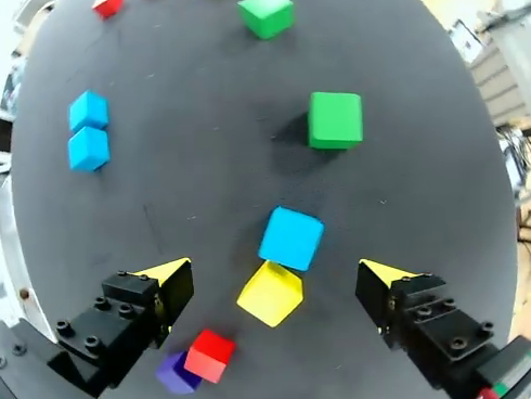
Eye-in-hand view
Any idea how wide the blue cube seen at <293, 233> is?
about 3.1 cm
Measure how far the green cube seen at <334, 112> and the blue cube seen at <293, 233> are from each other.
about 7.4 cm
